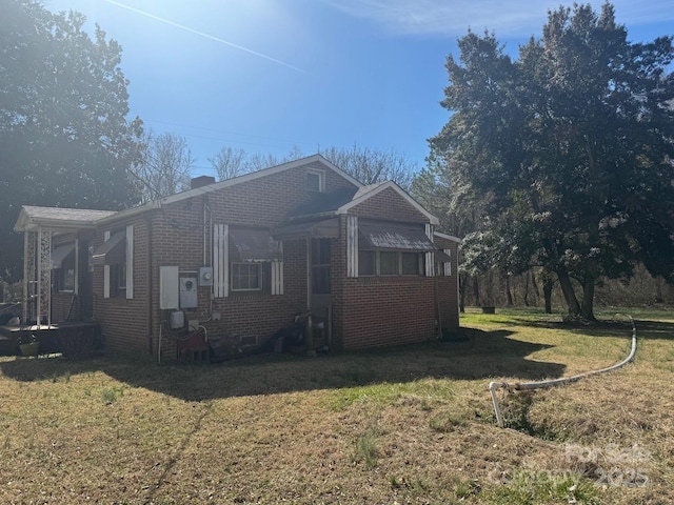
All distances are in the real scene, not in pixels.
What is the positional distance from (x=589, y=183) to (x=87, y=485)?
19.3 metres

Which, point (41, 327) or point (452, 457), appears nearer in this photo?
point (452, 457)

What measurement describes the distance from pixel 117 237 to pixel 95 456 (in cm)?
801

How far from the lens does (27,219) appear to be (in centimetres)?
1319

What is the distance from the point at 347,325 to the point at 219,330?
116 inches

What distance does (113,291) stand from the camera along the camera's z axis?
41.0 feet

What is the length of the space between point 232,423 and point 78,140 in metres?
23.3

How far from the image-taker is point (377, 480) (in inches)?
170

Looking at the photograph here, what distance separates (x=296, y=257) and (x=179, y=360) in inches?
153

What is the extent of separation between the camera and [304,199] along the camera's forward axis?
13.1m

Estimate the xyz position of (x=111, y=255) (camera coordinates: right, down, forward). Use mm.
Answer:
(-5329, 62, 11578)

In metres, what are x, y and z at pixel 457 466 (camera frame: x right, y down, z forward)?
(1.10, 1.95, 4.46)

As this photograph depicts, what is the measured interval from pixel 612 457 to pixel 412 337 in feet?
29.3

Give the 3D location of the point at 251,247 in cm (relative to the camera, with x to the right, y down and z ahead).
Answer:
(-201, -11, 1148)

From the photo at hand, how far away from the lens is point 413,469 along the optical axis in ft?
14.6

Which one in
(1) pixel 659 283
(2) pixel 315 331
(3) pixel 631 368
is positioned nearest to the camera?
(3) pixel 631 368

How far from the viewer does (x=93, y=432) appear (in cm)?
571

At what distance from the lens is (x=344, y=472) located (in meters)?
4.48

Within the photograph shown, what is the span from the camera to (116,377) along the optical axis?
9.05 metres

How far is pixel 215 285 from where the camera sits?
11148 mm

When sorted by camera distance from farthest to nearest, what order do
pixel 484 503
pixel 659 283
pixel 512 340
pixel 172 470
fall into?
pixel 659 283 > pixel 512 340 > pixel 172 470 > pixel 484 503

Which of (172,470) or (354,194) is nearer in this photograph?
(172,470)
